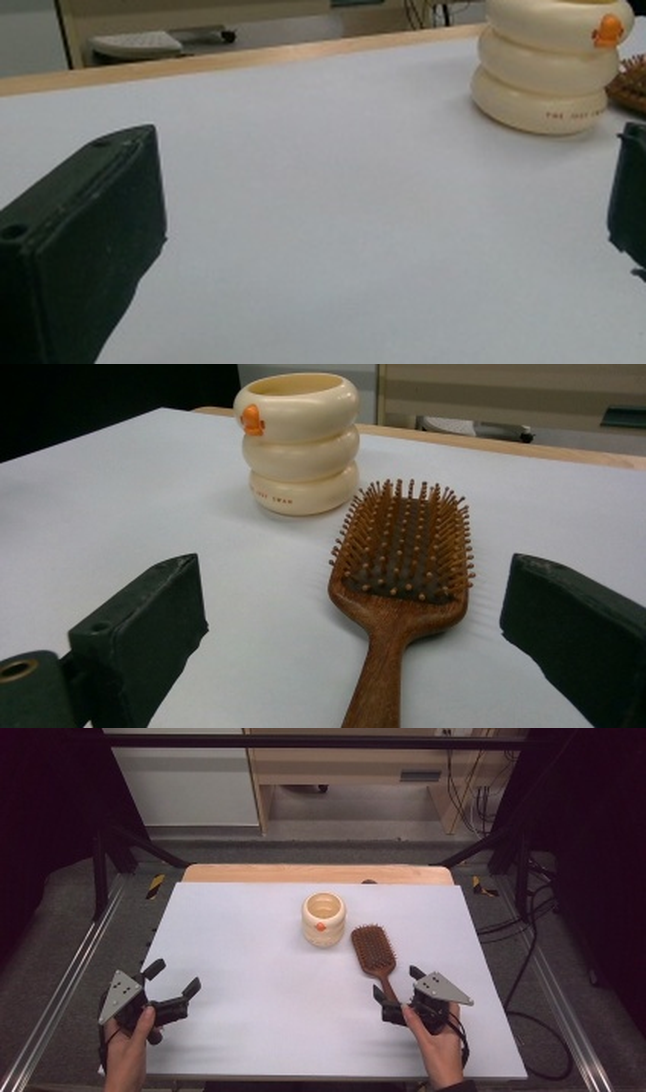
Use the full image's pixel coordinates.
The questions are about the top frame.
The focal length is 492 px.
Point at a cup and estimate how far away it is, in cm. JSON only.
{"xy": [547, 53], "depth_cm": 33.8}
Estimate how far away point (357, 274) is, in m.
0.236
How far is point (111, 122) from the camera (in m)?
0.353
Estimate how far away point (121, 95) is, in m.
0.392
